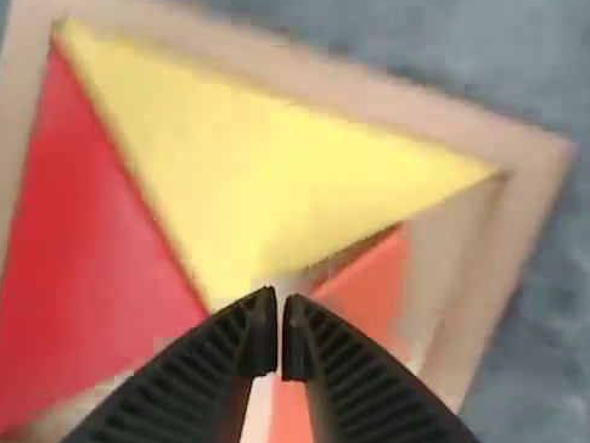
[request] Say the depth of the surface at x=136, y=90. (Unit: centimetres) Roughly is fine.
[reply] 12 cm.
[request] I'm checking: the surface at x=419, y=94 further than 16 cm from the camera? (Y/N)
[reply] N.
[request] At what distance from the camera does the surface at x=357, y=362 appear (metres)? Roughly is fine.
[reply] 0.10 m.
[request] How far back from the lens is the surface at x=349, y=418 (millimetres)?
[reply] 90 mm.
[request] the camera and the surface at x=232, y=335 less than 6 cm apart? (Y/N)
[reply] N.
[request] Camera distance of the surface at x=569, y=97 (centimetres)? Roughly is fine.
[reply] 12 cm.
